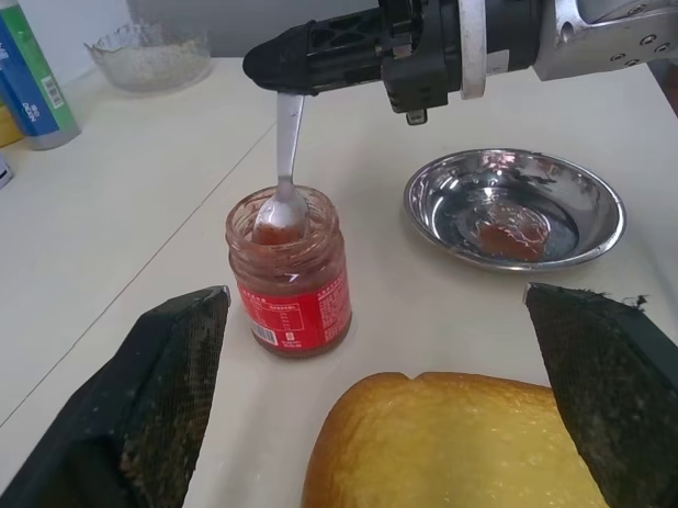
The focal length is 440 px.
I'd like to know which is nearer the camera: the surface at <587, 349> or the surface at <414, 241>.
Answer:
the surface at <587, 349>
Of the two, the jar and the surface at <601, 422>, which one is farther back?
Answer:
the jar
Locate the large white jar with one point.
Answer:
large white jar not visible
